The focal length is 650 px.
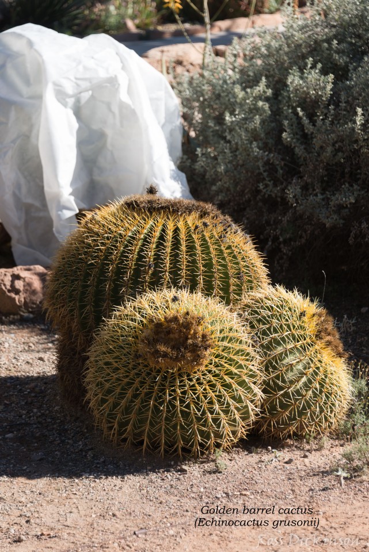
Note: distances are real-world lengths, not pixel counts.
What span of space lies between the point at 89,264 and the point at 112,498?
3.80 feet

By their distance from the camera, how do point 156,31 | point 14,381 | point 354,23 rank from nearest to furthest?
point 14,381 < point 354,23 < point 156,31

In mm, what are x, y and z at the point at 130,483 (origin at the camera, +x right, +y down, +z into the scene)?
(-224, 859, 2688)

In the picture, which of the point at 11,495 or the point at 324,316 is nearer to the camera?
the point at 11,495

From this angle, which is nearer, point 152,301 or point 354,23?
point 152,301

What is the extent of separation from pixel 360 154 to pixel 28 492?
3.10 m

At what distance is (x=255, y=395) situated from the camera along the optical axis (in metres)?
2.89

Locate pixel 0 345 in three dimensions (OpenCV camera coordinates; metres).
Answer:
(-1.23, 0.46, 4.35)

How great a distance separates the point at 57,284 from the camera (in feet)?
11.0

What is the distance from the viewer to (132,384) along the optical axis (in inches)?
110

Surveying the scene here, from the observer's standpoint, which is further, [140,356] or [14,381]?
[14,381]

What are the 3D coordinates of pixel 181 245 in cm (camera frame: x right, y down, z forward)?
(-1, -15, 310)

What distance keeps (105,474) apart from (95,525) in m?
0.42

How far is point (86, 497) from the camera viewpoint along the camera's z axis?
2588 mm

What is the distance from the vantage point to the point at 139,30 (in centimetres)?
1288

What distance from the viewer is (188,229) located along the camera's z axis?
316 centimetres

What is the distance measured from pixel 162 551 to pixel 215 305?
111cm

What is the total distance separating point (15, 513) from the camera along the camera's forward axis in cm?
249

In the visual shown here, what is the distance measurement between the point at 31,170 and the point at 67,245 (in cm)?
195

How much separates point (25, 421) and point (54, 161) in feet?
7.04

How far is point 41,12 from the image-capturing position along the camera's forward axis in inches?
454

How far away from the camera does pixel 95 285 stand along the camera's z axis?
320 centimetres

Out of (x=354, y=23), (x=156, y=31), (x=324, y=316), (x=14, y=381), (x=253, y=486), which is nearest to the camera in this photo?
(x=253, y=486)
